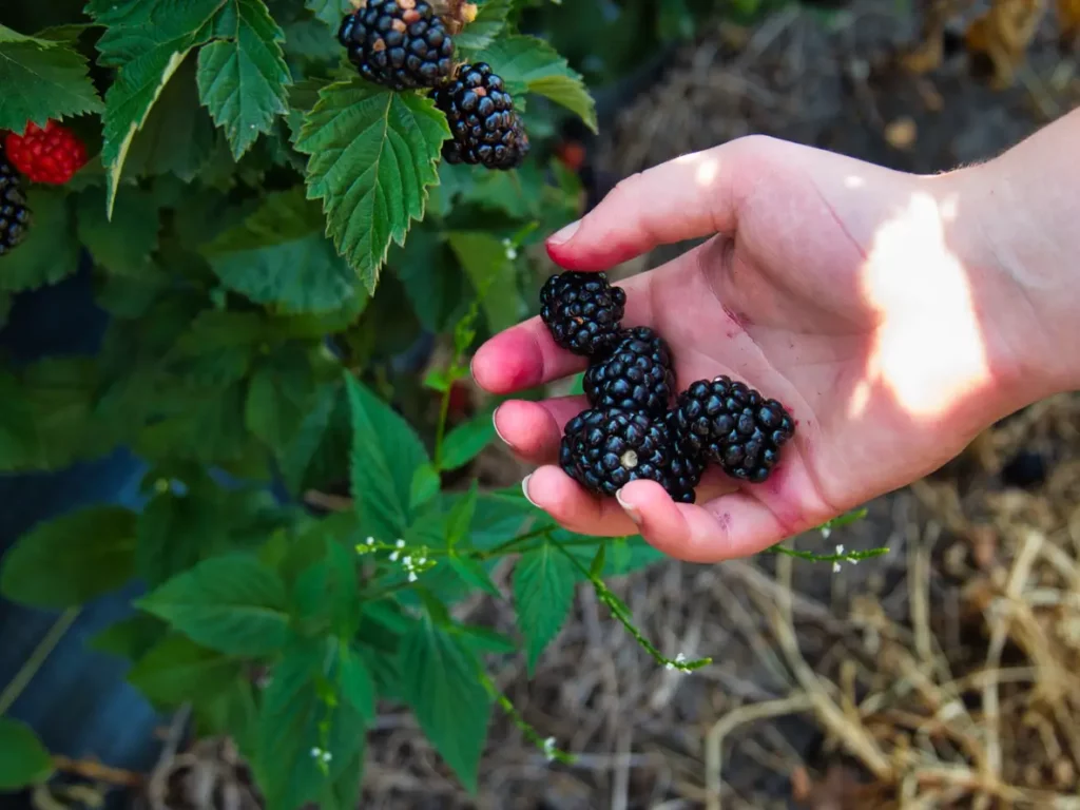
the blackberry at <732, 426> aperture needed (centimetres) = 2
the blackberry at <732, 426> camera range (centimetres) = 35
